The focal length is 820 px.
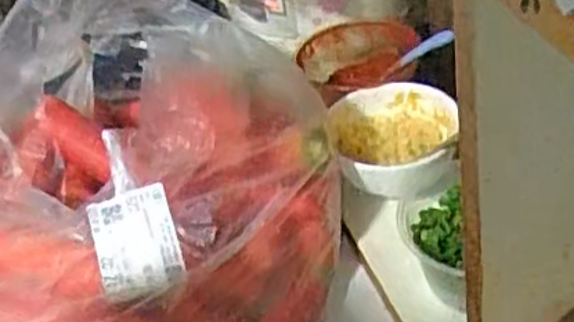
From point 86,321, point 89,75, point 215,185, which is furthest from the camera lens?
point 89,75

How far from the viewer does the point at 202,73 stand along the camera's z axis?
0.625 meters

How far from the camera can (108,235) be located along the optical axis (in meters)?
0.520

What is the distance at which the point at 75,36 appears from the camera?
2.256 ft

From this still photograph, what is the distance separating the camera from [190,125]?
0.528 meters

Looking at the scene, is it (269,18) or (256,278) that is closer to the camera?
(256,278)

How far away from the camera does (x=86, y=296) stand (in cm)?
49.6

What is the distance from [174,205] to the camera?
53.0 cm

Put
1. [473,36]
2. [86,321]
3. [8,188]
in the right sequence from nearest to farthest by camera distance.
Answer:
[473,36]
[86,321]
[8,188]

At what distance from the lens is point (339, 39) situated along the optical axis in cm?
77.3

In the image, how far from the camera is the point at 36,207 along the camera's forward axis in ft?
1.916

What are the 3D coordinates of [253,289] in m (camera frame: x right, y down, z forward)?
(-0.022, 0.086, 0.551)

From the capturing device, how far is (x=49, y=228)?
1.789 ft

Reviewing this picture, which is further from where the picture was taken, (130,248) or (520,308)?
(130,248)

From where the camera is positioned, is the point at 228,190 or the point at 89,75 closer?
the point at 228,190

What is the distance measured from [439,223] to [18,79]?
0.364m

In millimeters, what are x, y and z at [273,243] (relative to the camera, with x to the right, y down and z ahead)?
(-9, 56, 553)

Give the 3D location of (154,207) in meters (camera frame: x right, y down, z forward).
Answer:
(-0.083, 0.030, 0.525)

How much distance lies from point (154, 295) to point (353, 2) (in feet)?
1.366

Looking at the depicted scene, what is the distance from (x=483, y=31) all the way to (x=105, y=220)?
298 millimetres

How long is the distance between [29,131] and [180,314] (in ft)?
0.754

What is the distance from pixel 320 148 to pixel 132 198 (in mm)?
129

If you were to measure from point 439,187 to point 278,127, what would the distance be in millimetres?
132
